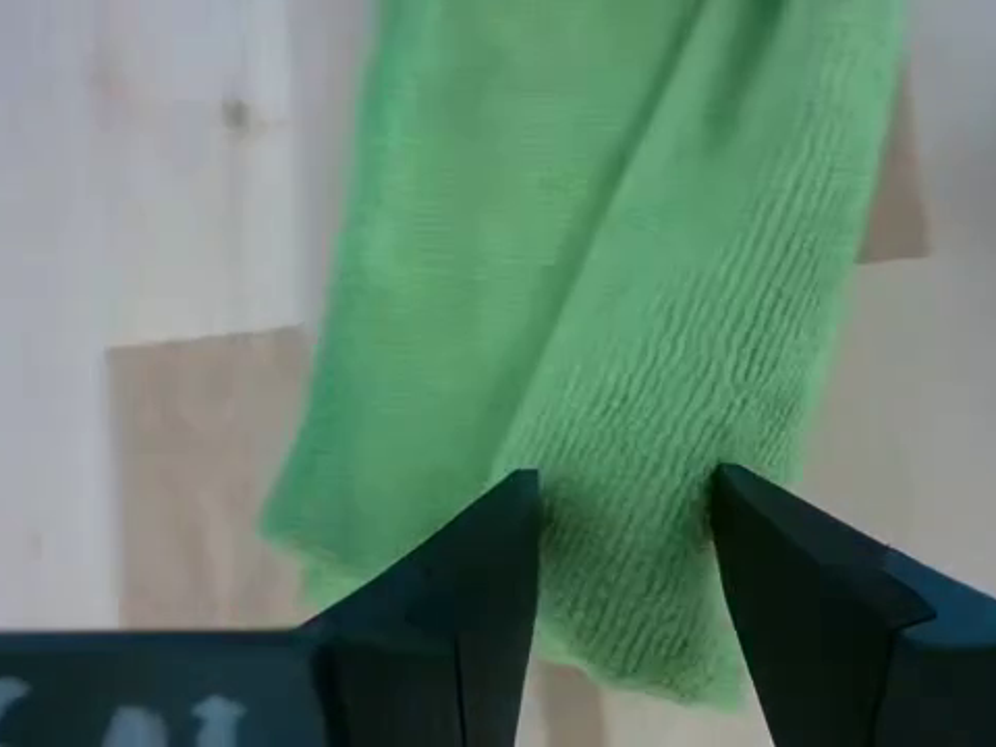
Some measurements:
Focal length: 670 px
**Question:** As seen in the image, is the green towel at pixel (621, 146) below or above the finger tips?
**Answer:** above

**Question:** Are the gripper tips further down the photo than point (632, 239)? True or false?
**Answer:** true

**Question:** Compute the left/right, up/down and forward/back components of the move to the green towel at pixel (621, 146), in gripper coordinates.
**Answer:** 0.2 cm to the right / 5.3 cm up / 4.4 cm forward

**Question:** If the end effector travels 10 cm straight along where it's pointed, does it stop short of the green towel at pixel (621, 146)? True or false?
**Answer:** false

